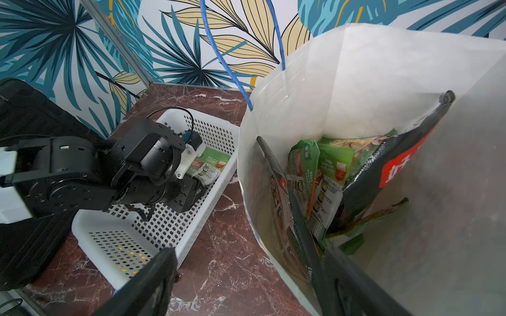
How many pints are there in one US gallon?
Eight pints
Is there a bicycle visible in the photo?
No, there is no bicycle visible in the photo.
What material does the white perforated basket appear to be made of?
Plastic
pointing at the bag near (356, 82): required horizontal and vertical move
I need it in metres.
0.173 m to the right and 0.058 m up.
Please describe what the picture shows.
A black robotic arm reaches into a white perforated basket on a reddish-brown marbled surface, beside a large whitish container holding green packets, with a colorful leaf-patterned backdrop behind.
